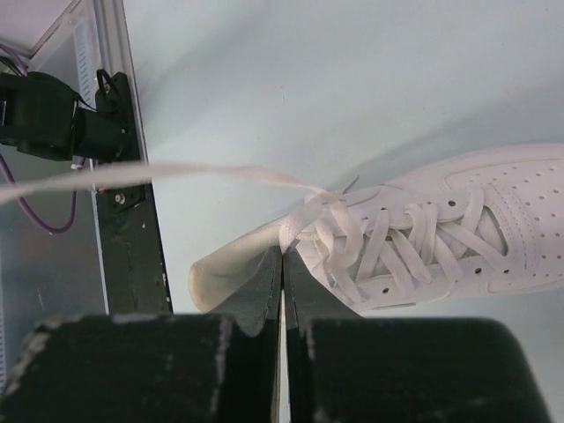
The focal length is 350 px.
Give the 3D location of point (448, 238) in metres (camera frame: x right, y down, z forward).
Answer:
(0.090, 0.014, 0.190)

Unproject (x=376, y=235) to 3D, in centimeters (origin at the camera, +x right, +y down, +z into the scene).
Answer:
(5.1, 1.2, 19.4)

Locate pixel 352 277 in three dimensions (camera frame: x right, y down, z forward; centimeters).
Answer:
(3.8, 3.5, 19.3)

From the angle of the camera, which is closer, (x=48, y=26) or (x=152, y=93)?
(x=152, y=93)

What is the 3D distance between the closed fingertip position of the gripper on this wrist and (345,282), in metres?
0.055

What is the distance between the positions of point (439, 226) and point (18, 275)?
73.2 centimetres

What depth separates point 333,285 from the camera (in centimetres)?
19.0

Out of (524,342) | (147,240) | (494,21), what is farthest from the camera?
(147,240)

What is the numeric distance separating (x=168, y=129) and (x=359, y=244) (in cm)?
33.7

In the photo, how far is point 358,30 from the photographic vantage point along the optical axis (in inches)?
12.27

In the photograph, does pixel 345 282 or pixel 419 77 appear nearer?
pixel 345 282

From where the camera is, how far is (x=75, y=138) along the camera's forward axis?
1.326 feet

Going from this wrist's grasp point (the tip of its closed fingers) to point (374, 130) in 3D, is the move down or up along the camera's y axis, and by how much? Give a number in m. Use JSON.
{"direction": "up", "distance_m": 0.088}

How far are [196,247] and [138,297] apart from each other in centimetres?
11.9

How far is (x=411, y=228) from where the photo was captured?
194mm

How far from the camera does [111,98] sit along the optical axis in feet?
1.594

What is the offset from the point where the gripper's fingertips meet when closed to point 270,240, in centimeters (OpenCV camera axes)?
(-1.0, 0.2, 9.7)

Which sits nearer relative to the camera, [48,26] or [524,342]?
[524,342]

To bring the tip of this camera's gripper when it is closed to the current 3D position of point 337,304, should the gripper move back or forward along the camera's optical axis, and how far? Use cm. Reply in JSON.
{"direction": "back", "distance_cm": 6.4}

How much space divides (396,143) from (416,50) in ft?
0.256

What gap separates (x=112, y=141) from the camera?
447 mm

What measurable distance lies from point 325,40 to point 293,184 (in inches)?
5.61

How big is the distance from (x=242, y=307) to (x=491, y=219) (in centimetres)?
16.5

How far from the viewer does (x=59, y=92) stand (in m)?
0.378

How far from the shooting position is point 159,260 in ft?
1.403

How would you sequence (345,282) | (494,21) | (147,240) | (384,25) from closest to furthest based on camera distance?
(345,282), (494,21), (384,25), (147,240)

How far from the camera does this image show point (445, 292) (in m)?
0.193
